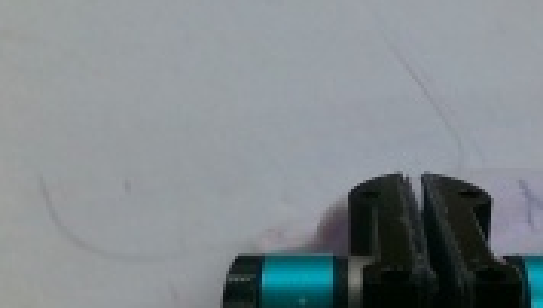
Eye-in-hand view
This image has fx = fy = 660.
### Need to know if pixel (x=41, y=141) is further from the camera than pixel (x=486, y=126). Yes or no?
no

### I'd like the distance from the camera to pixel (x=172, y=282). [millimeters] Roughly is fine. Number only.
183

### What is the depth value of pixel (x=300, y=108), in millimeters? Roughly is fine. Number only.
242

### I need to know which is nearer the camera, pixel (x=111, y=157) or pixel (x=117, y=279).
pixel (x=117, y=279)

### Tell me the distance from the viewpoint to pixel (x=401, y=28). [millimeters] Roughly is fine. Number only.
290

